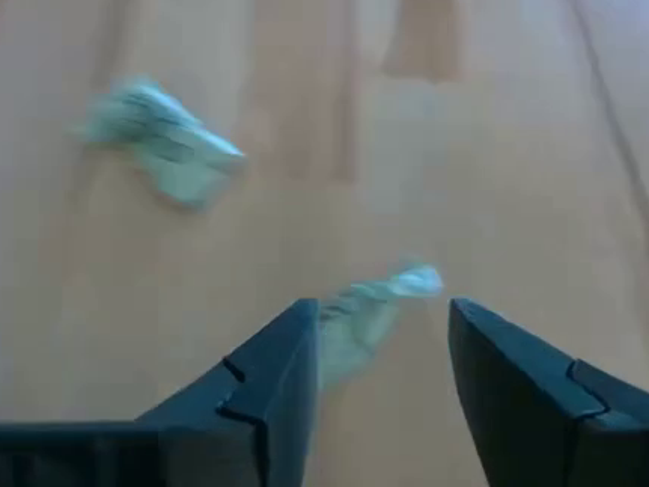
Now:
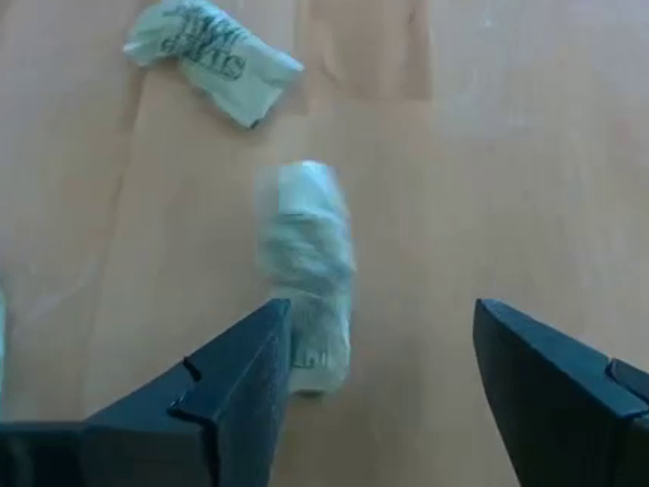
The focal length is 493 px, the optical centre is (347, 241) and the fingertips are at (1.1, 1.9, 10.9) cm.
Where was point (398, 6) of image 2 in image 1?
[332, 91]
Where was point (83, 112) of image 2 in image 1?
[35, 190]
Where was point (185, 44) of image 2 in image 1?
[133, 129]
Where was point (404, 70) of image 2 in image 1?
[334, 148]
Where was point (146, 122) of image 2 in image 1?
[96, 202]
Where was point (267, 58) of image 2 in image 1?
[208, 144]
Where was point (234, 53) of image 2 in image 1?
[178, 140]
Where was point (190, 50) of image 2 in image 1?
[137, 135]
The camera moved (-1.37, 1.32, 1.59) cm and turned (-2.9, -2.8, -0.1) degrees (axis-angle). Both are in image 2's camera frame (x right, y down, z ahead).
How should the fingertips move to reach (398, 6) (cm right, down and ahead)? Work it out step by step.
In image 1: (332, 91)
Lens distortion: small
Without the rotation = (332, 91) rotated by (2.9, 2.8, 0.1) degrees = (356, 63)
Parallax in y = 63 − 6 = 57 px
Pixels from centre = 63 − 241 = -178 px
Depth = (focal length × move down − pixels from centre × move ahead) ÷ parallax = (493 × 1.32 − (-178) × 1.59) ÷ 57 = (650.76 − (-283.02)) ÷ 57 = 933.78 ÷ 57 = 16.4 cm
Right of the camera = (x − centre x) × depth ÷ focal length = (398 − 347) × 16.4 ÷ 493 = 1.7 cm
Down from the camera = (y − centre y) × depth ÷ focal length = (6 − 241) × 16.4 ÷ 493 = -7.8 cm
Offset = (right, down, depth) − fingertips = (1.7, -7.8, 16.4) − (1.1, 1.9, 10.9) = (0.6, -9.7, 5.5) cm
Between the fingers? no
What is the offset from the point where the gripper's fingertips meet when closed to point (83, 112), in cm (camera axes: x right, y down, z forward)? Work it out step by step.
In image 1: (35, 190)
Lens distortion: small
Without the rotation = (35, 190) rotated by (2.9, 2.8, 0.1) degrees = (66, 166)
Parallax in y = 166 − 112 = 54 px
Pixels from centre = 166 − 241 = -75 px
Depth = (focal length × move down − pixels from centre × move ahead) ÷ parallax = (493 × 1.32 − (-75) × 1.59) ÷ 54 = (650.76 − (-119.25)) ÷ 54 = 770.01 ÷ 54 = 14.3 cm
Right of the camera = (x − centre x) × depth ÷ focal length = (83 − 347) × 14.3 ÷ 493 = -7.7 cm
Down from the camera = (y − centre y) × depth ÷ focal length = (112 − 241) × 14.3 ÷ 493 = -3.7 cm
Offset = (right, down, depth) − fingertips = (-7.7, -3.7, 14.3) − (1.1, 1.9, 10.9) = (-8.8, -5.6, 3.4) cm
Between the fingers? no
